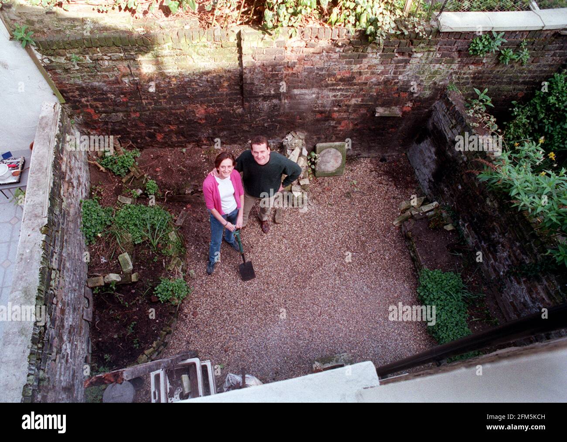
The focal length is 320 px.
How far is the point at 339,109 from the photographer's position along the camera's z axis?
6.09 meters

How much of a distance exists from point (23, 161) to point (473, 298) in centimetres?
788

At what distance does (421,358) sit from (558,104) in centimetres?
568

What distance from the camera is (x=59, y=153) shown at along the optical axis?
4.77 metres

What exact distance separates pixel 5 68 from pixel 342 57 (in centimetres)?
513

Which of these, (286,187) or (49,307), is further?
(286,187)

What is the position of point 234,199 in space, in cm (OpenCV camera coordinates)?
(-70, -30, 457)

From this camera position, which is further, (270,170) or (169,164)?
(169,164)

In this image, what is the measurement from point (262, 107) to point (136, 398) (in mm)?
4916

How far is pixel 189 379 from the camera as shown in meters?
3.85

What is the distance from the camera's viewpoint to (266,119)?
611cm

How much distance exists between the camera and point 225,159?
3926 mm

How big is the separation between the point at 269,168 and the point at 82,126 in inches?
146

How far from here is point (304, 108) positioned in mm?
5992

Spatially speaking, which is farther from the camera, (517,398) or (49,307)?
(49,307)

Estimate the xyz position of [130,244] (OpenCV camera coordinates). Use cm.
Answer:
(-240, 37, 504)

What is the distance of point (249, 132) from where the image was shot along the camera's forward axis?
6.29 m

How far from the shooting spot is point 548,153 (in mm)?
6094

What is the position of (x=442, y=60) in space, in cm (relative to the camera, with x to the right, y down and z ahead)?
(275, -279, 558)

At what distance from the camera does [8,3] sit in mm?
4273

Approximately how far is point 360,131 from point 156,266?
15.1 feet

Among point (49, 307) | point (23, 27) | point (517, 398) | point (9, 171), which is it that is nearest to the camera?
point (517, 398)

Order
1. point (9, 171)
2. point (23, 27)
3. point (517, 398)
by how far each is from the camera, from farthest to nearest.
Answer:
point (9, 171), point (23, 27), point (517, 398)
